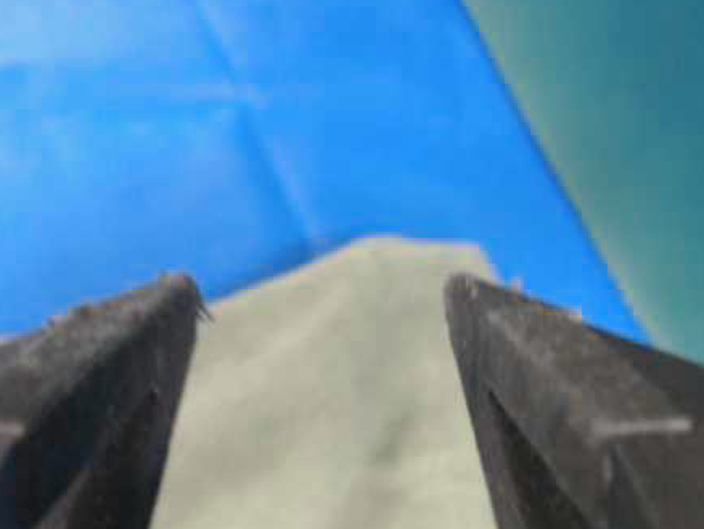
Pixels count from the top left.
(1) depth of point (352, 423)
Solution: 41.2 centimeters
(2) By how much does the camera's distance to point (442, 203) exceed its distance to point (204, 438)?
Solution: 8.3 centimeters
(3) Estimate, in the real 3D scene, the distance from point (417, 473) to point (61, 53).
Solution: 25.8 centimeters
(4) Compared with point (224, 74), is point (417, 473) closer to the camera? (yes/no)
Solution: yes
